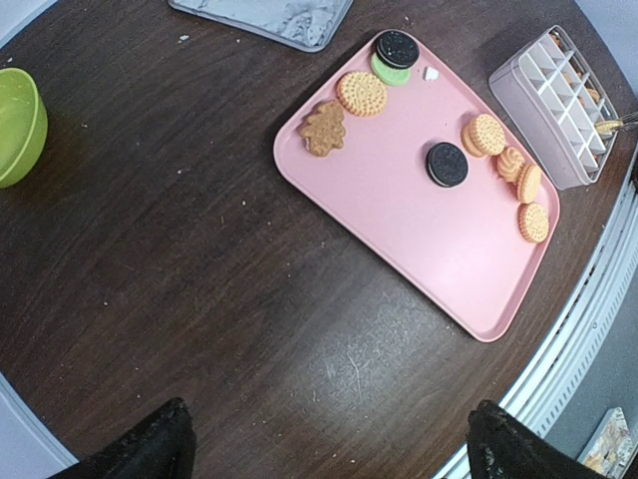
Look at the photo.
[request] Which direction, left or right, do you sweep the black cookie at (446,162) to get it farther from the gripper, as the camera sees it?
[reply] right
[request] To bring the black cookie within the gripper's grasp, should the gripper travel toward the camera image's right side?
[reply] yes
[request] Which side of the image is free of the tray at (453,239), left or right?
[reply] left
